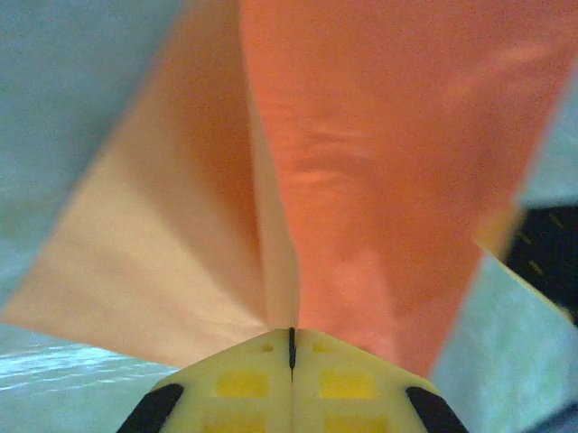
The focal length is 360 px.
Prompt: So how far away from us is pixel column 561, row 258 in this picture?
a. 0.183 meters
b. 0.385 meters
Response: a. 0.183 meters

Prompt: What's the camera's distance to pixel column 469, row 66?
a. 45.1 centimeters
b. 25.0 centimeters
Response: b. 25.0 centimeters

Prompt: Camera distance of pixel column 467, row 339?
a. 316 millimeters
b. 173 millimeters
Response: a. 316 millimeters

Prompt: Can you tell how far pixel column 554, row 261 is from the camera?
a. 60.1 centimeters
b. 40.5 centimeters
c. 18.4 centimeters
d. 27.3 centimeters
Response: c. 18.4 centimeters

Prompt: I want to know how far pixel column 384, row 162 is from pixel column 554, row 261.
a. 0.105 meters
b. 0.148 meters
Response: a. 0.105 meters

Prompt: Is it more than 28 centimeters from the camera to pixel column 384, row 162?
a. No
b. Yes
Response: a. No

